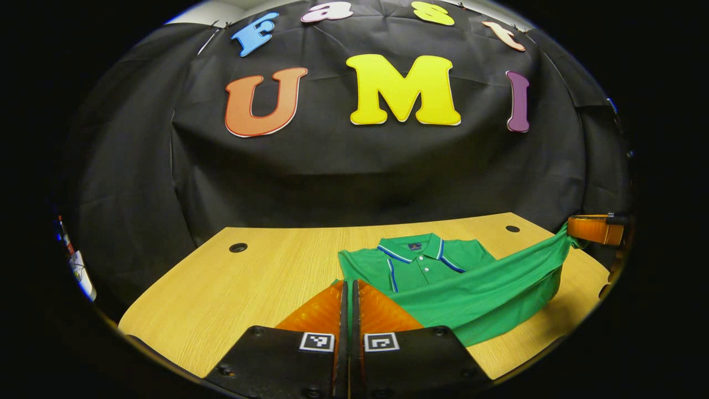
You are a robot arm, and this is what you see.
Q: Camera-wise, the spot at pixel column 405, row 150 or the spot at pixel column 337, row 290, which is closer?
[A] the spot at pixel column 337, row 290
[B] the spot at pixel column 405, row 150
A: [A]
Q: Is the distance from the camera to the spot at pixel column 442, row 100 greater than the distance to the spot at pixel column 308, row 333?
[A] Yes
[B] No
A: [A]
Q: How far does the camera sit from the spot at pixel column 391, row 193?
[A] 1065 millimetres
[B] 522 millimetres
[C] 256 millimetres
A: [B]
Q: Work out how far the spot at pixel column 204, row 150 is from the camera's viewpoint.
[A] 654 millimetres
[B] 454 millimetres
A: [B]
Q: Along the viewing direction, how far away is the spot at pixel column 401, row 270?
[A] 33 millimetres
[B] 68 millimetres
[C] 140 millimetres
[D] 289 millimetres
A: [D]
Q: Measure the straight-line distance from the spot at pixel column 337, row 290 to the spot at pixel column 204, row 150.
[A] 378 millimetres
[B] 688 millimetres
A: [B]
